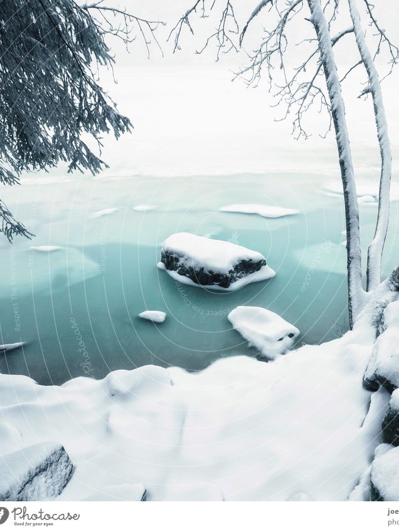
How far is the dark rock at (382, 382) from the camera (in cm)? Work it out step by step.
Edges: (362, 383), (397, 387)
Actual span ≈ 28.1 cm
Span in the image = √((397 − 362)² + (387 − 383)²) = 35 px
Focal length ≈ 330 px
Depth = focal length × actual span ÷ span in the image = 330 × 28.1 ÷ 35 = 264.9 cm
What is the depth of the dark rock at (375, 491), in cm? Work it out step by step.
Edges: (370, 482), (383, 501)
Actual span ≈ 12.4 cm
Span in the image = √((383 − 370)² + (501 − 482)²) = 23 px
Depth = focal length × actual span ÷ span in the image = 330 × 12.4 ÷ 23 = 177.9 cm
